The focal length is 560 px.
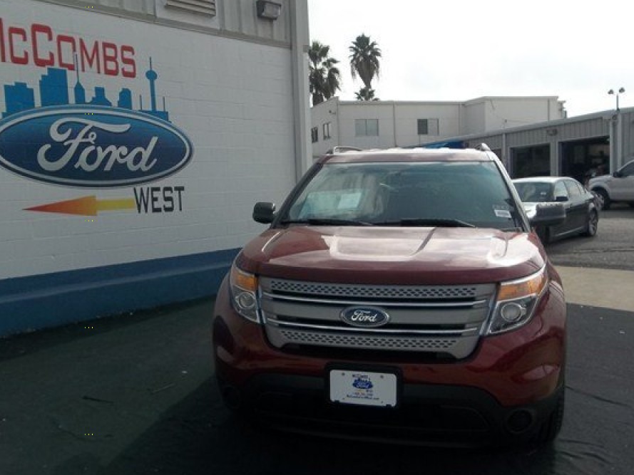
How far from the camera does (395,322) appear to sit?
102 inches

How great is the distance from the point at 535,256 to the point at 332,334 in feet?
3.80

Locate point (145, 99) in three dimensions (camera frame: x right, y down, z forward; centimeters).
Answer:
(-201, -162, 649)

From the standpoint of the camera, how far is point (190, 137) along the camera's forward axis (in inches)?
275

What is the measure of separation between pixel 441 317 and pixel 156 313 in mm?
4349

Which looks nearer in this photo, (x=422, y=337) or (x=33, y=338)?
(x=422, y=337)

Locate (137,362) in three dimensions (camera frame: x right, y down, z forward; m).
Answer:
(-1.49, 1.04, 4.60)

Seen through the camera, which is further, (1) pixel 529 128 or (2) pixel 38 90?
(1) pixel 529 128

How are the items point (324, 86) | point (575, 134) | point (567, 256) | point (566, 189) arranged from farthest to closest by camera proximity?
point (324, 86) → point (575, 134) → point (566, 189) → point (567, 256)

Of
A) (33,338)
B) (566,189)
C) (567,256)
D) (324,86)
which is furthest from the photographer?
(324,86)

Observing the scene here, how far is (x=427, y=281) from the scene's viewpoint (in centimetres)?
260

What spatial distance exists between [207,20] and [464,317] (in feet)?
19.5

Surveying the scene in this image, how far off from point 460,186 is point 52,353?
12.2ft

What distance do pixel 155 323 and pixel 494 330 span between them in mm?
4096

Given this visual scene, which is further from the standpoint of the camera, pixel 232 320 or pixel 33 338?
pixel 33 338

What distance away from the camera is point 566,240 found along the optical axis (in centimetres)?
1262

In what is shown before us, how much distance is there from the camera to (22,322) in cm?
539

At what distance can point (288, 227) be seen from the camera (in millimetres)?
3664

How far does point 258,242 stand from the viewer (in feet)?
10.9

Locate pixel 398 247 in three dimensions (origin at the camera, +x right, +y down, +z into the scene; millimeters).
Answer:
(429, 53, 2947)

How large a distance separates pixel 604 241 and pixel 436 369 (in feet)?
36.6

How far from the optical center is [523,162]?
31.7m

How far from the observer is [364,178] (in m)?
4.05
